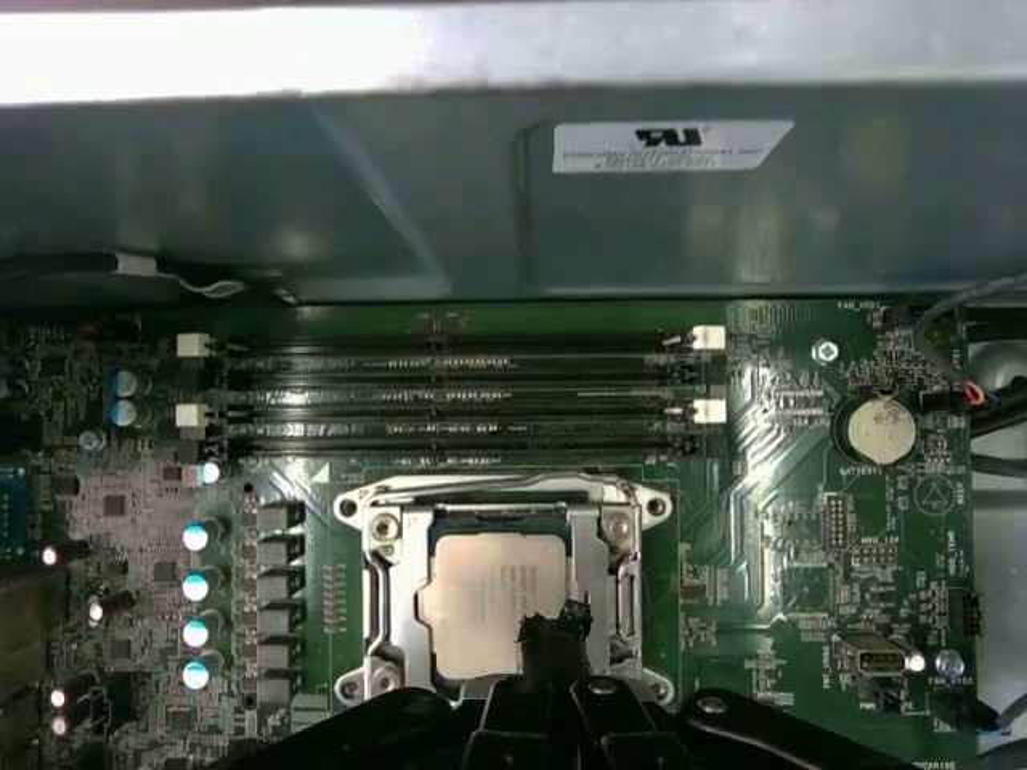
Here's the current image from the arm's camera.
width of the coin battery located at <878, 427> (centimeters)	2.3
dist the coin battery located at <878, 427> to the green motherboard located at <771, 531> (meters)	0.044
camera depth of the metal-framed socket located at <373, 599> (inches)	7.6
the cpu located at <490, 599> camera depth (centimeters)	18.8
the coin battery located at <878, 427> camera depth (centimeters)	18.8
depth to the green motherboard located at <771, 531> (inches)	7.6
